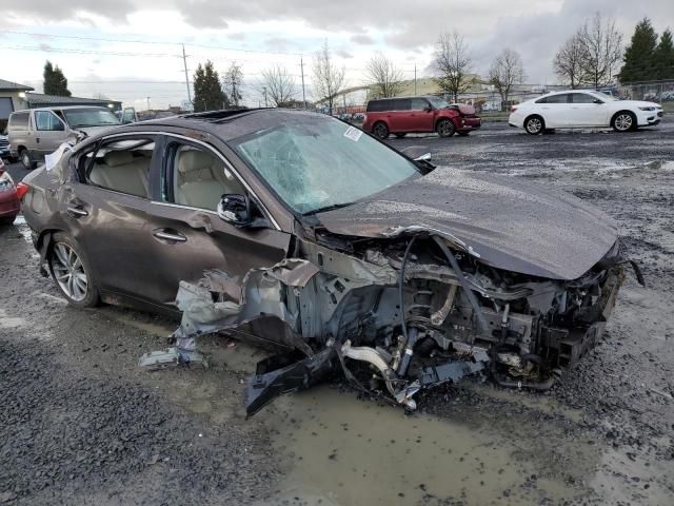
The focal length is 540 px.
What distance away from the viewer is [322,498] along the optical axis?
8.05ft

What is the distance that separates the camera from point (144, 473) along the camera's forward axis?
2676mm

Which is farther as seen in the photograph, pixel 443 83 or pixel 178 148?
pixel 443 83

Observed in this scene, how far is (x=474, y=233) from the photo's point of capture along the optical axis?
2766 mm

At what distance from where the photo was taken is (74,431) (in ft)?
9.98

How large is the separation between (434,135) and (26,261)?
1974 centimetres

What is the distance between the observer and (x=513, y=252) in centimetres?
262

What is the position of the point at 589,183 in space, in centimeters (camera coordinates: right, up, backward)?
(441, 121, -941)

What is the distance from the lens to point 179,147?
12.1 feet

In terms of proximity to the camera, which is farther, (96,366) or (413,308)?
(96,366)

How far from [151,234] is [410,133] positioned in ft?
66.0

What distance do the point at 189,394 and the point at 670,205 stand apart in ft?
22.9

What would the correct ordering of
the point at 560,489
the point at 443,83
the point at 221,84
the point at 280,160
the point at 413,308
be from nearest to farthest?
the point at 560,489 → the point at 413,308 → the point at 280,160 → the point at 443,83 → the point at 221,84

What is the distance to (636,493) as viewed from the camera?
2.34 meters

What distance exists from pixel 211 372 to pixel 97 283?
1408mm

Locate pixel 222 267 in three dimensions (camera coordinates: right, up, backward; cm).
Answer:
(-70, -9, -332)

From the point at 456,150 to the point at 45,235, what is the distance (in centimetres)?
1324

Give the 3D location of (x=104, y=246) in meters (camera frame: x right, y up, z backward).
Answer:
(-1.75, 0.05, -4.05)

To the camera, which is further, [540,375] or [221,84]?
[221,84]

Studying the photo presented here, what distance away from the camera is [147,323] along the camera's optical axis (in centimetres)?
442

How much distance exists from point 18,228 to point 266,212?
695cm

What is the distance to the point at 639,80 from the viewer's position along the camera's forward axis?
5059 centimetres

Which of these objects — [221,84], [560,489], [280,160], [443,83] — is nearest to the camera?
[560,489]
